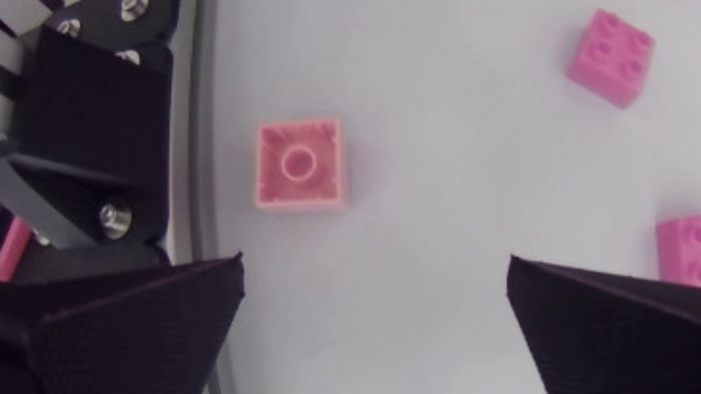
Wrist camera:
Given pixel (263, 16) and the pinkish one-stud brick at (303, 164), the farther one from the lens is pixel (263, 16).
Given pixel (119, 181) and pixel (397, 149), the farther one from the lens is pixel (397, 149).
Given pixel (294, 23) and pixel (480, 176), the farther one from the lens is pixel (294, 23).
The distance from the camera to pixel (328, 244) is 17.2 cm.
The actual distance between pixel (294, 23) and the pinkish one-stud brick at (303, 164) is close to 7.9 cm.
